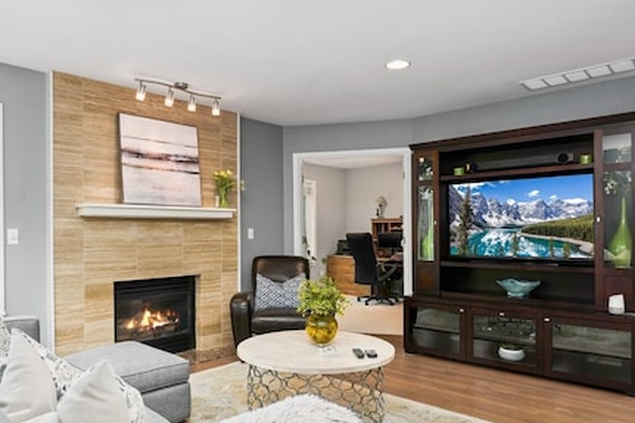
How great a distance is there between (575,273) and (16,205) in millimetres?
4571

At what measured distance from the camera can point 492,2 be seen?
2.74 m

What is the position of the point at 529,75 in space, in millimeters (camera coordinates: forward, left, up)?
(4028, -1696, 1082)

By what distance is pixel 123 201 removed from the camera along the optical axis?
4130 millimetres

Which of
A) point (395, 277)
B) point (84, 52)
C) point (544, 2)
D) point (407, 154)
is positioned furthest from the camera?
point (395, 277)

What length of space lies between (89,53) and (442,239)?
137 inches

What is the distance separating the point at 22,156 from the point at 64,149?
0.98 ft

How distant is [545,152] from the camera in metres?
4.41

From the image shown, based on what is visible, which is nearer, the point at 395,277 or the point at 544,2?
the point at 544,2

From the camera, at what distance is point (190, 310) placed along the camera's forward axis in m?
4.72

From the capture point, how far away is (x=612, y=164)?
3.90m

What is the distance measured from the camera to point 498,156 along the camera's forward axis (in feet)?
15.4

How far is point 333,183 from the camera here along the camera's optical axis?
961cm

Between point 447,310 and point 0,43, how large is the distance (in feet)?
13.4

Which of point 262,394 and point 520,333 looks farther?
point 520,333

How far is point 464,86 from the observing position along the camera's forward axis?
428 cm

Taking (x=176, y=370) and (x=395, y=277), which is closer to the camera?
(x=176, y=370)

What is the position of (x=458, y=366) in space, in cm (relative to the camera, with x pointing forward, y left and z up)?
(432, -125, -138)

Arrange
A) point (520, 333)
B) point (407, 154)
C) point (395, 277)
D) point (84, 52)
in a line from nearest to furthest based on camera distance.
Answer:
point (84, 52)
point (520, 333)
point (407, 154)
point (395, 277)

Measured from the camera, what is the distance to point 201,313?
4.70 meters

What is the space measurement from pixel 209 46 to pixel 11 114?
164cm

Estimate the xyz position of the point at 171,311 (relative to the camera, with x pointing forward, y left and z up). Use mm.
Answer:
(4599, 1411, -970)

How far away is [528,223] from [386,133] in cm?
185
